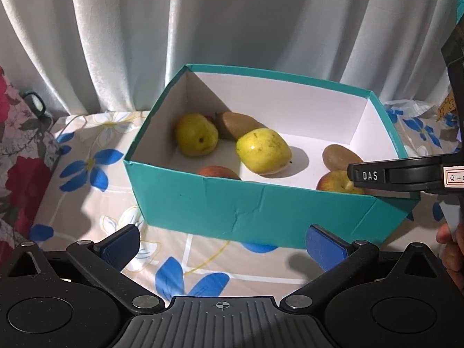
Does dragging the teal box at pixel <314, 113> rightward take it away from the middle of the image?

yes

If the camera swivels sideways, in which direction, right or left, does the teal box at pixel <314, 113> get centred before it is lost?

right

